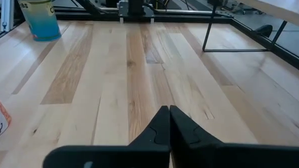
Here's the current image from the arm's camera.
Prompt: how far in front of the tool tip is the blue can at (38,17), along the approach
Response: about 0.307 meters

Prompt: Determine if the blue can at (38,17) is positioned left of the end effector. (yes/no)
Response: yes

